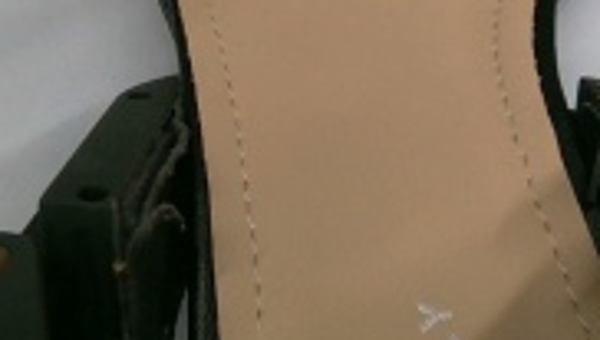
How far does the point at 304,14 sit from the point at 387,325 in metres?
0.038

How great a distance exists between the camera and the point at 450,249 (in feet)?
0.241

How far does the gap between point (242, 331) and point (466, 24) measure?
44mm

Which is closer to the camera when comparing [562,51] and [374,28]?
[374,28]

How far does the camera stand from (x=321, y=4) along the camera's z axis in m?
0.086

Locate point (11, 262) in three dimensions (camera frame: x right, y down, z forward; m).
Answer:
(-0.026, 0.008, 0.067)

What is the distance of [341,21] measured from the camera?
0.278ft

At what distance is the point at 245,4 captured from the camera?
8.6cm

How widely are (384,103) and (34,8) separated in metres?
0.070

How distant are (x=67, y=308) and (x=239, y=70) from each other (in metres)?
0.031

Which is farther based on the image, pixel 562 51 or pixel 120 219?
pixel 562 51

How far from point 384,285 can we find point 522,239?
0.015 metres

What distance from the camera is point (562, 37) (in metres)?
0.124

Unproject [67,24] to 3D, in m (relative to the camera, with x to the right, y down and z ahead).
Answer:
(-0.039, -0.025, 0.120)

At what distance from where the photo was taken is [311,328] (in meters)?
0.071

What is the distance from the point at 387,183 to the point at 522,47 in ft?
0.079

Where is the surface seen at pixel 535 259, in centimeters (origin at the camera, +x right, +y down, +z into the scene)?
(2.4, 0.9, 7.2)

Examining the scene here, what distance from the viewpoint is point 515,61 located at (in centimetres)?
8.2

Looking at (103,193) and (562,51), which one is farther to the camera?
(562,51)

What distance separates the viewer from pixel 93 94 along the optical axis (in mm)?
118

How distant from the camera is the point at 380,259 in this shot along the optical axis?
7.3cm
